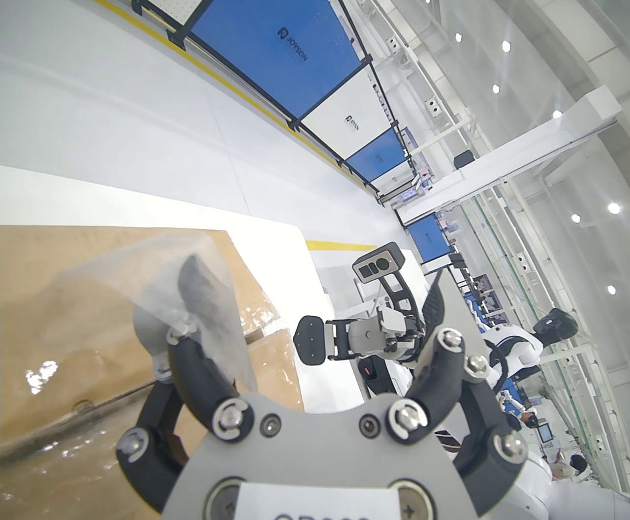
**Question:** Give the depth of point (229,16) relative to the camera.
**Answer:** Close to 160cm.

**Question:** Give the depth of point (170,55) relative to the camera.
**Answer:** Close to 150cm.

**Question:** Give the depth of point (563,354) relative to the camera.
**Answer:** Close to 554cm.

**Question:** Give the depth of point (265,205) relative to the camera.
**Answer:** Close to 179cm.

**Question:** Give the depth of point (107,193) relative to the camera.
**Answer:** Close to 33cm.

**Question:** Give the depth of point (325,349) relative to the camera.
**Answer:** Close to 29cm.

